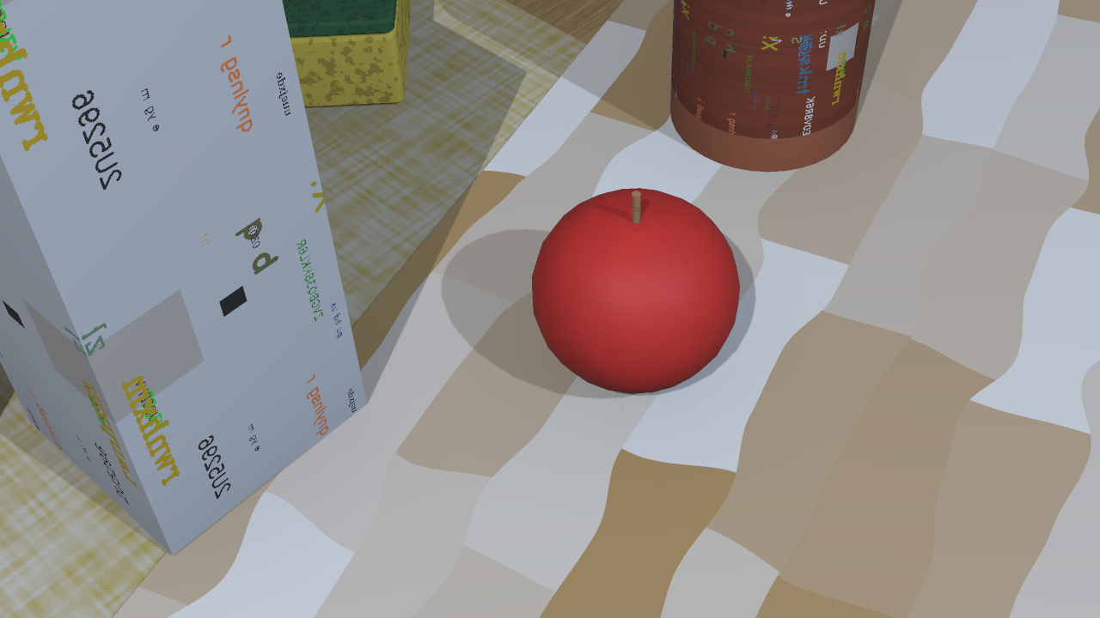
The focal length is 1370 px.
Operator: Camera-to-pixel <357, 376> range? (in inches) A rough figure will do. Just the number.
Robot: 16
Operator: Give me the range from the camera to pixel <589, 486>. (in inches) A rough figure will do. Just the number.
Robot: 15
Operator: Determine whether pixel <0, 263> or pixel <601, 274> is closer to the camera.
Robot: pixel <0, 263>
